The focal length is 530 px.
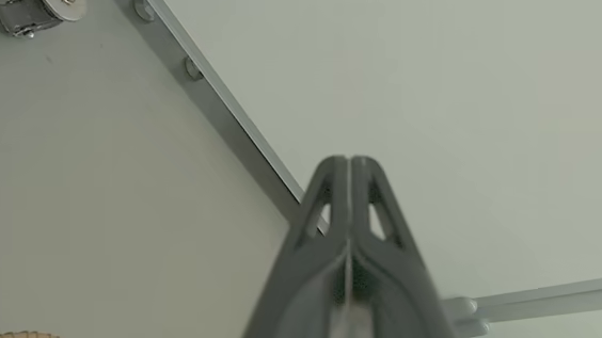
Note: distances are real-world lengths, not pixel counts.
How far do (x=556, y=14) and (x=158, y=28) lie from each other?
20.68 inches

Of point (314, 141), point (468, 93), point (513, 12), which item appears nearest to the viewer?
point (513, 12)

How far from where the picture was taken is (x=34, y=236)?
53.0 cm

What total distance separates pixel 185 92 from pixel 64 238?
290 mm

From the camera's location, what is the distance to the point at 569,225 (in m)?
0.729

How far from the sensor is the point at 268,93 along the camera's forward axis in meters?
0.702

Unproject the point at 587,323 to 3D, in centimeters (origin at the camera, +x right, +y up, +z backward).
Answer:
(48.6, -26.3, -85.9)

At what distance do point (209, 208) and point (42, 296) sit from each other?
10.44 inches

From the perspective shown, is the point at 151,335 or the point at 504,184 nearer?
the point at 151,335

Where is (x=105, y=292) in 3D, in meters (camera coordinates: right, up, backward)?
(-0.209, -0.133, -0.578)

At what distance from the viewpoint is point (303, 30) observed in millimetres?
626

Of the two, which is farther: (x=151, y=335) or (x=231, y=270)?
(x=231, y=270)

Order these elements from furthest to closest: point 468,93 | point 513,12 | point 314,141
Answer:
1. point 314,141
2. point 468,93
3. point 513,12

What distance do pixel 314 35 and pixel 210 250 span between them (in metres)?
0.323

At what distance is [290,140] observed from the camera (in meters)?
0.747

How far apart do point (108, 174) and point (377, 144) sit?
344 mm

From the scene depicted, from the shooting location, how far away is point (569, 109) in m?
0.607

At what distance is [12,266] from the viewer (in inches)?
19.87

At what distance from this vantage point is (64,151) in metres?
0.580

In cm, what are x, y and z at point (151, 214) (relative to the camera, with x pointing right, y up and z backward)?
(-18.3, -5.6, -65.8)

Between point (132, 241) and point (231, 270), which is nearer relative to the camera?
point (132, 241)

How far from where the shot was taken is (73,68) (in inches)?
24.17

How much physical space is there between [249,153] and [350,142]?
0.205 metres
